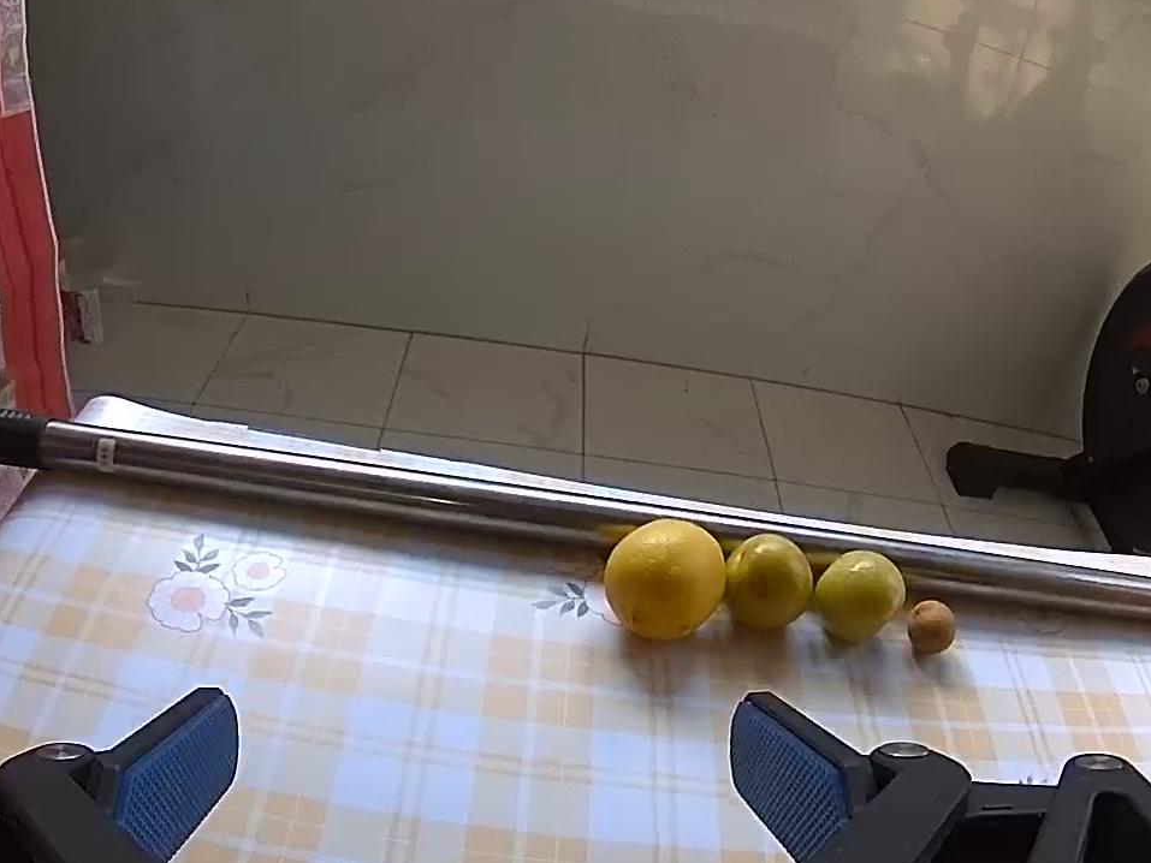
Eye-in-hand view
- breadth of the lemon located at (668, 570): 6 cm
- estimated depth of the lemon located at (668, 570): 40 cm
